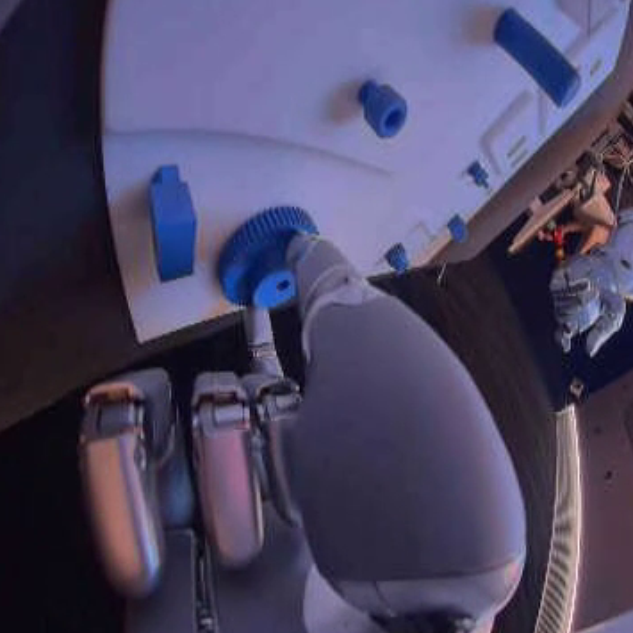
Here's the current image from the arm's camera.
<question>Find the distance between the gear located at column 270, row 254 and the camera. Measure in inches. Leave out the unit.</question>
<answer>4.4</answer>
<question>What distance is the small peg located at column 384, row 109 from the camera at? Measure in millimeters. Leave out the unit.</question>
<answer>58</answer>
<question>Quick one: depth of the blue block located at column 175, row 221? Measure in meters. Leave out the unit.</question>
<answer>0.054</answer>
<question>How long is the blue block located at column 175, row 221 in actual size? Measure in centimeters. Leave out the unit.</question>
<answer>3.1</answer>
